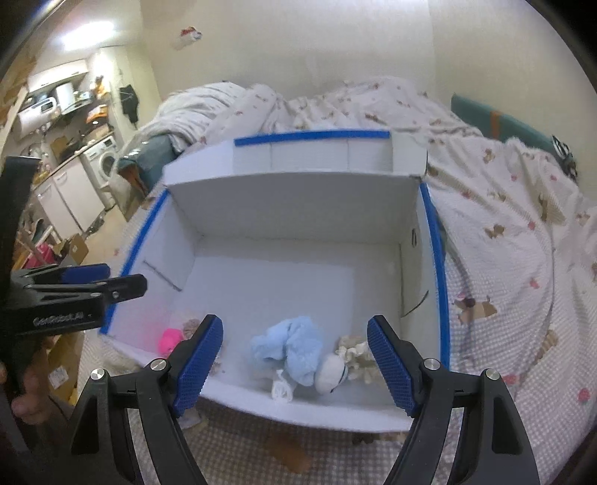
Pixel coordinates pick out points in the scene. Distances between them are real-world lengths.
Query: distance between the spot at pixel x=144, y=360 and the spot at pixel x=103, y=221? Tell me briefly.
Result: Around 272.8 cm.
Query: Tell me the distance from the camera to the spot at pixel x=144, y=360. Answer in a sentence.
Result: Its depth is about 17.0 cm.
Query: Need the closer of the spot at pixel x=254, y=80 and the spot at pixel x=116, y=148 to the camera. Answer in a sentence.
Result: The spot at pixel x=254, y=80 is closer.
